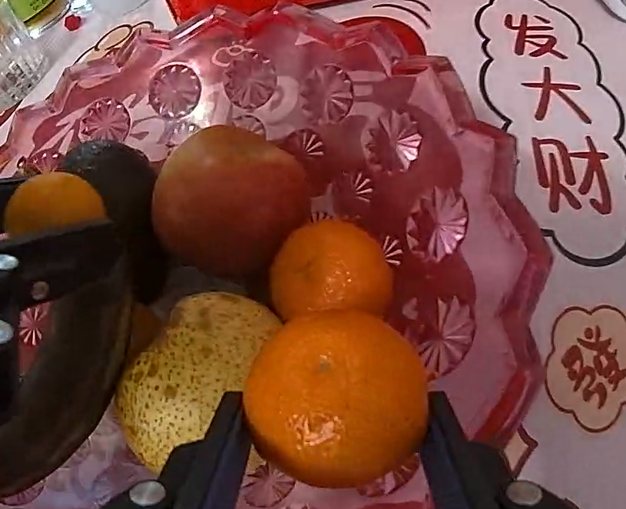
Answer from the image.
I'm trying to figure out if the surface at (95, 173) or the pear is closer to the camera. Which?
The pear.
